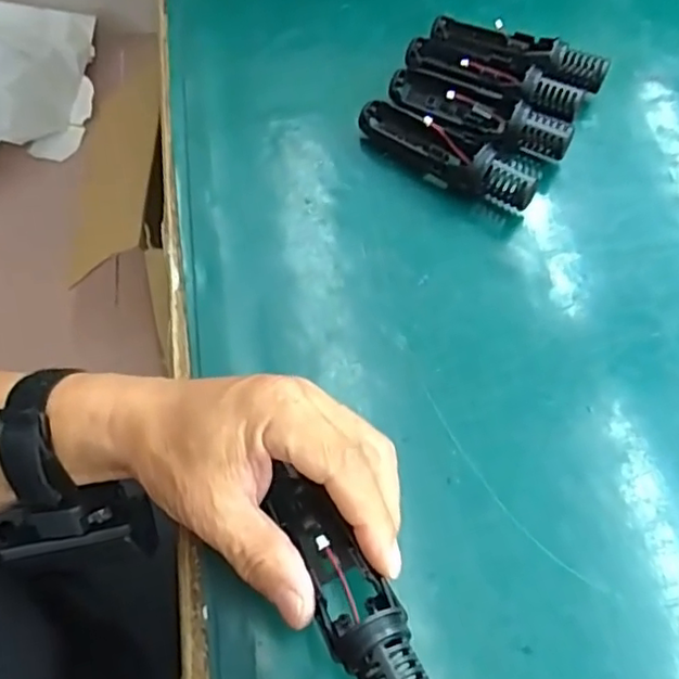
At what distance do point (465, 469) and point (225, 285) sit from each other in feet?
0.570

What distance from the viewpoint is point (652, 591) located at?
0.323 m

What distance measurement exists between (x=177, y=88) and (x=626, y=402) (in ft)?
1.194

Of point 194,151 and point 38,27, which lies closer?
point 194,151

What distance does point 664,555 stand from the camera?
33.1 cm

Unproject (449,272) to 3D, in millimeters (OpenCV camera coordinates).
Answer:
(67, -41, 408)

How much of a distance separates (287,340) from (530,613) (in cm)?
18.9

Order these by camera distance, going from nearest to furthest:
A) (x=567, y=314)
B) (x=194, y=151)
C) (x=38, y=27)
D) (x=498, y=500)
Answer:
1. (x=498, y=500)
2. (x=567, y=314)
3. (x=194, y=151)
4. (x=38, y=27)

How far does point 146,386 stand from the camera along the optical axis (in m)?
0.309

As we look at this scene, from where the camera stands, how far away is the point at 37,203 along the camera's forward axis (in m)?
1.397

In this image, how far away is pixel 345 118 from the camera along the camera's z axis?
456mm

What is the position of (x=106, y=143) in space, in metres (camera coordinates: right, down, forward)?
(-0.490, -0.412, 1.403)

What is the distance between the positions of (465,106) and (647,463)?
256mm

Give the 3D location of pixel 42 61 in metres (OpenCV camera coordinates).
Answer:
(-0.606, -0.568, 1.361)

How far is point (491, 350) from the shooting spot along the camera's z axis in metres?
0.382

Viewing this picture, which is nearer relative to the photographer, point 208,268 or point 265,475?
point 265,475

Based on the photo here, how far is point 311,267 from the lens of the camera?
0.404 m

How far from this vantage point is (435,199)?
1.417 feet

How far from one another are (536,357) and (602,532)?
9.9 centimetres

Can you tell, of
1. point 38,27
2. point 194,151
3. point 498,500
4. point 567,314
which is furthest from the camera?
point 38,27

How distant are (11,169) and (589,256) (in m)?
1.307

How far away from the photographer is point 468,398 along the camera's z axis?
368 millimetres
